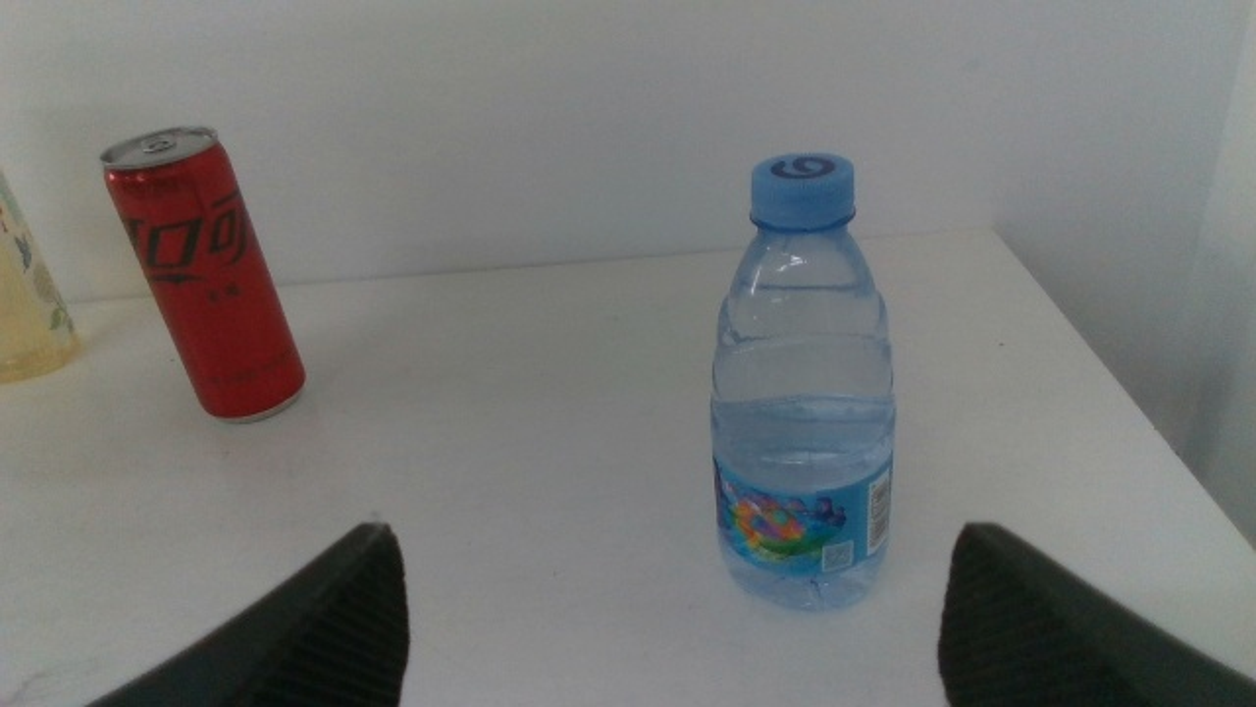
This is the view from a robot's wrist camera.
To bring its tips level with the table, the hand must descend 16.9 cm.
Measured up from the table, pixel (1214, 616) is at 0.0 cm.
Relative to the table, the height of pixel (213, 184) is 13.0 cm.
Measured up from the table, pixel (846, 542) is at 3.9 cm.
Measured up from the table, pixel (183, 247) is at 10.4 cm.
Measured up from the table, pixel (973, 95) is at 9.3 cm.
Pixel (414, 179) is 6.7 cm above the table.
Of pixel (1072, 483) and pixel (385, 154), pixel (385, 154) is higher.
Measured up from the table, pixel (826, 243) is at 14.8 cm.
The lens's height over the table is 25.5 cm.
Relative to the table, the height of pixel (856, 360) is 10.7 cm.
